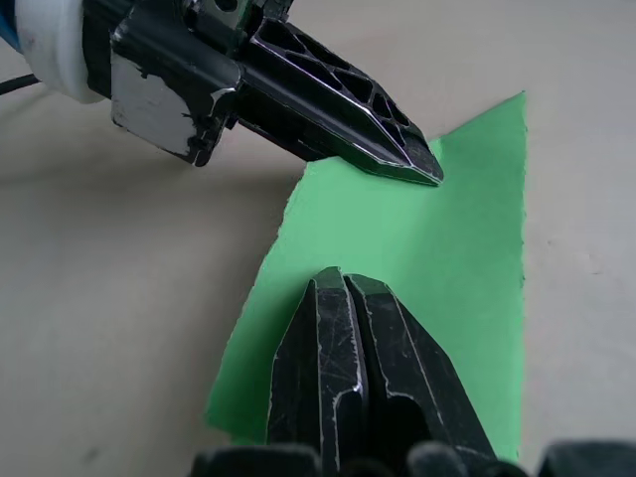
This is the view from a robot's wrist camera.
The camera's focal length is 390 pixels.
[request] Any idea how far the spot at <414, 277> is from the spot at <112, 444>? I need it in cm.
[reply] My estimate is 9.9 centimetres.
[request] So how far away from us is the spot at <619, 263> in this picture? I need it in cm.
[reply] About 10.9 centimetres.
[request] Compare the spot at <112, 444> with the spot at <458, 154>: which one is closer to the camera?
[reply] The spot at <112, 444>, by the look of it.
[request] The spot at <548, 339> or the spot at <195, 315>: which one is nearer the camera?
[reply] The spot at <548, 339> is closer.
